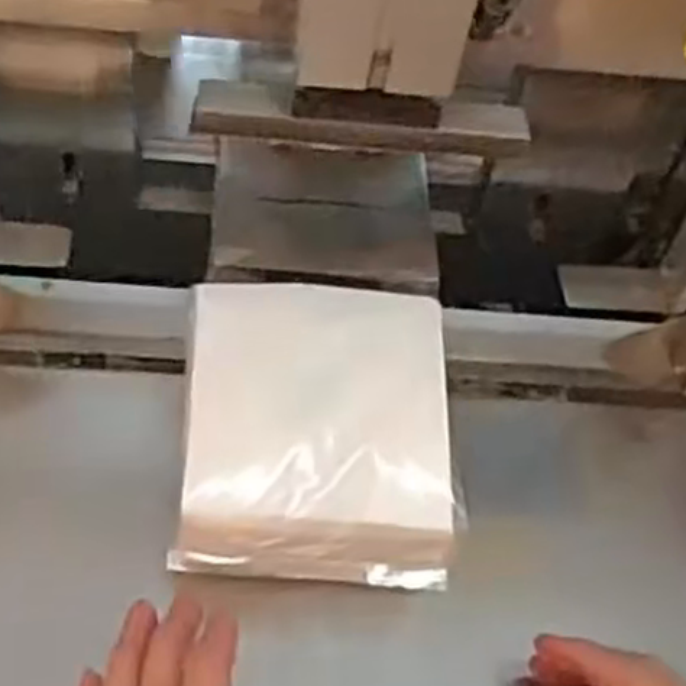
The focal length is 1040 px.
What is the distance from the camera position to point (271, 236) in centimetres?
56.6

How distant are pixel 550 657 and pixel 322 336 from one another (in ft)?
0.542

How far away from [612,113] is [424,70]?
11.45 inches

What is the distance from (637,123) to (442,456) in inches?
11.69

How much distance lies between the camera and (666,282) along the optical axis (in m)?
0.566

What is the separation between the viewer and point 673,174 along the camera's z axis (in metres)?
0.657

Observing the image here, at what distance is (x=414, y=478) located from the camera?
46.0cm

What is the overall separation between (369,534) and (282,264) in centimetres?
16.4

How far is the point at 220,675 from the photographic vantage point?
15.32 inches

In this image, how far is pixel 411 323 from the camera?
0.491 meters

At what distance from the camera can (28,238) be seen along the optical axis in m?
0.537

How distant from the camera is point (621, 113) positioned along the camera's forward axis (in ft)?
2.130

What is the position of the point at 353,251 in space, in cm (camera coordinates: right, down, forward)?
(0.6, -5.2, 57.4)

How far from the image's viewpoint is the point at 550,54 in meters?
0.685

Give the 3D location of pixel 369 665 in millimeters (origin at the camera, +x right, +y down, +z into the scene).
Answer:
(11, 136, 474)

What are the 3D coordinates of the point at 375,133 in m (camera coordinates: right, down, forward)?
(0.014, -0.088, 0.432)

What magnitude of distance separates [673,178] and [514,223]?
10.2 centimetres

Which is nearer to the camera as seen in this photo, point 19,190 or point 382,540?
point 382,540

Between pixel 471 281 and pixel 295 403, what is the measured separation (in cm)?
25.9
